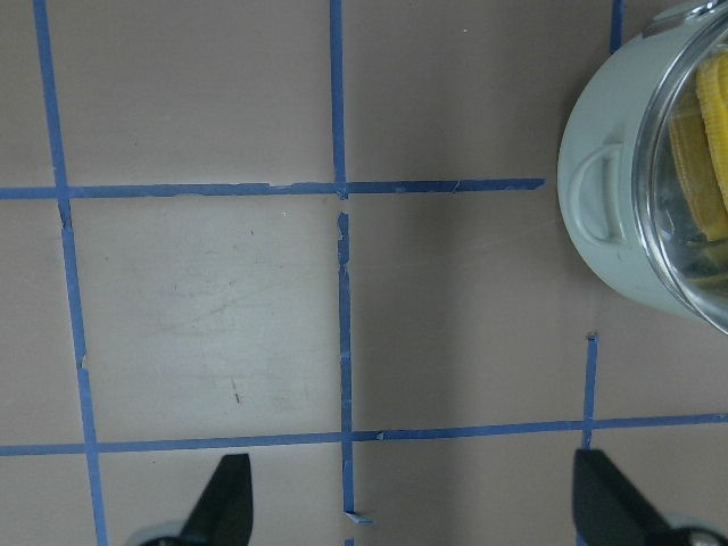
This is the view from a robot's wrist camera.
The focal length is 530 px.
Prompt: Still short of the lid at (680, 158) after the jaws advance 9 in straight ahead?
Response: Yes

Prompt: how far should the hand go to the side and up or down to be in front of the lid at (680, 158)
Answer in inches.
Response: Roughly 10.1 in to the right and 4.9 in up.

